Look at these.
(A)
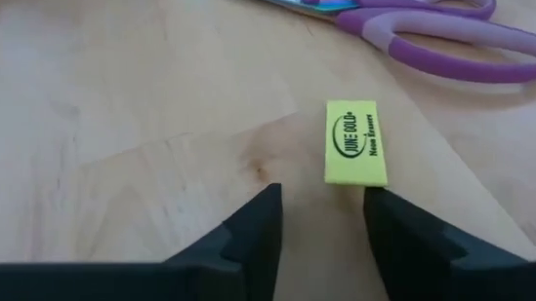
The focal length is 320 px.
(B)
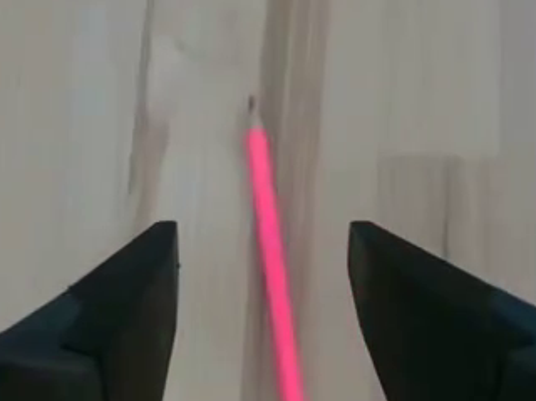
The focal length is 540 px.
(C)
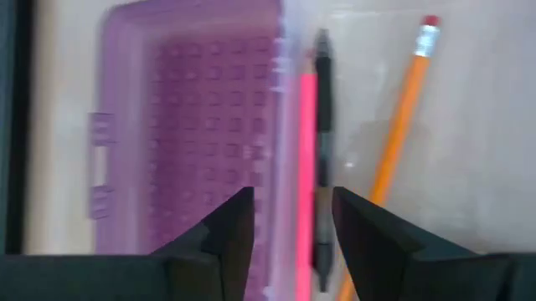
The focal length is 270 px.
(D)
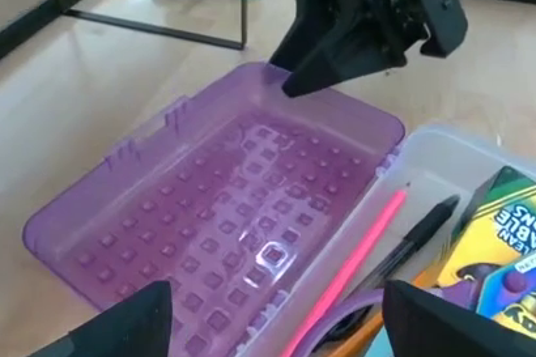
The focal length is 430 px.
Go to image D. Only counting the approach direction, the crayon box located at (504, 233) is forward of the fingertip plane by 10 cm.
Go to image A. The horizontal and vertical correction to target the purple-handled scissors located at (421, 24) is 4 cm to the right and 6 cm up.
